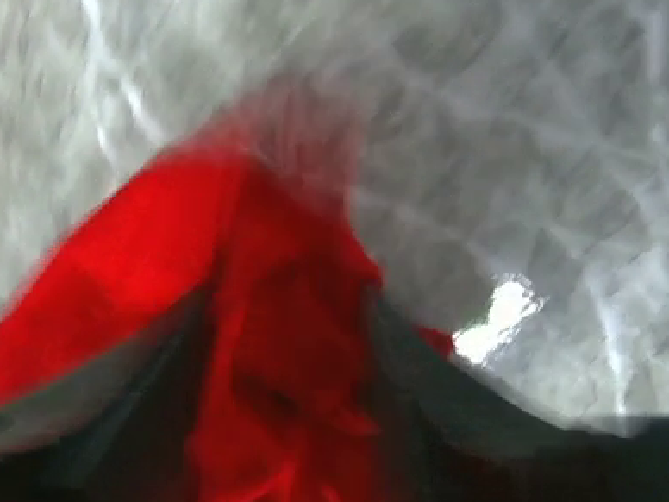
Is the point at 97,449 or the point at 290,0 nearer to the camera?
the point at 97,449

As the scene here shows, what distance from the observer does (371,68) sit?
0.169 metres

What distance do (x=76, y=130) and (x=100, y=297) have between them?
49 millimetres

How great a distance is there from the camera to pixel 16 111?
0.196 m

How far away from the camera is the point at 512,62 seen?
161 millimetres

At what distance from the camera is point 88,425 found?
0.075 m

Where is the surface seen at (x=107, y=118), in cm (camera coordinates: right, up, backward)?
(-6.5, 3.8, -19.0)

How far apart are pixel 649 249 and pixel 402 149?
2.58 inches

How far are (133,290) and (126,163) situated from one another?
3.7cm

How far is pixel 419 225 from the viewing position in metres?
0.181

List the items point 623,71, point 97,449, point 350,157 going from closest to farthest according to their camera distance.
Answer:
point 97,449, point 623,71, point 350,157

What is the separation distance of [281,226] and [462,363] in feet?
0.209

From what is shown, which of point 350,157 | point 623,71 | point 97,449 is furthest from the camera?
point 350,157

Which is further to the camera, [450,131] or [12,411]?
[450,131]

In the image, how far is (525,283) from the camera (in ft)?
0.591

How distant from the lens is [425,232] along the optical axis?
181 mm

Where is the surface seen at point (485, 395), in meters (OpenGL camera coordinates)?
(0.020, -0.019, -0.090)

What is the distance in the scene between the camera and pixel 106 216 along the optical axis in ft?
0.644

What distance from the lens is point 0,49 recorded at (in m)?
0.190

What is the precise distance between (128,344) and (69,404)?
0.025m

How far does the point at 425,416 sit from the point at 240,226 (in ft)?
0.367

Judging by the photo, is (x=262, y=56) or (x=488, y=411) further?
(x=262, y=56)

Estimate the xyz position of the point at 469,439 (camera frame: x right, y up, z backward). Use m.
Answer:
(0.014, -0.020, -0.072)
